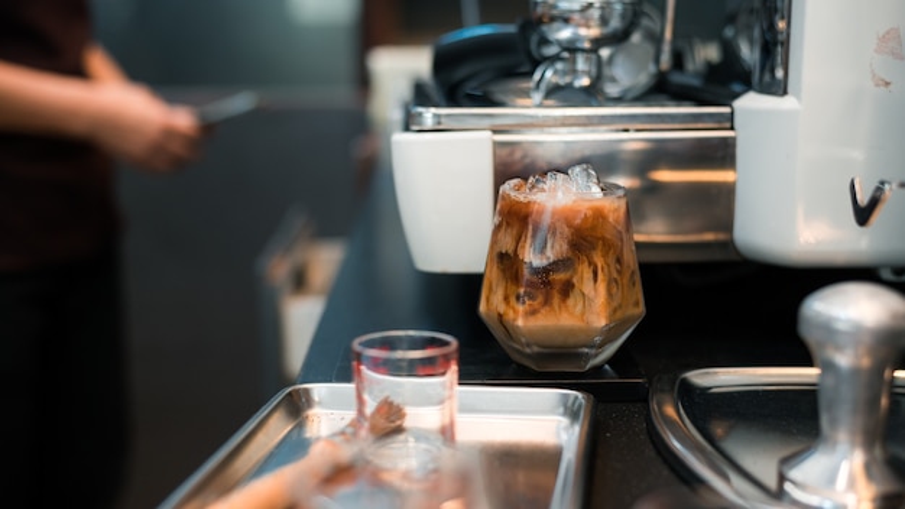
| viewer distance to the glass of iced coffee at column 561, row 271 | 82.0cm |
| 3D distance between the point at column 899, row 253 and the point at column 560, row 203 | 20.0cm |
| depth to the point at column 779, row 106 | 87.1cm |
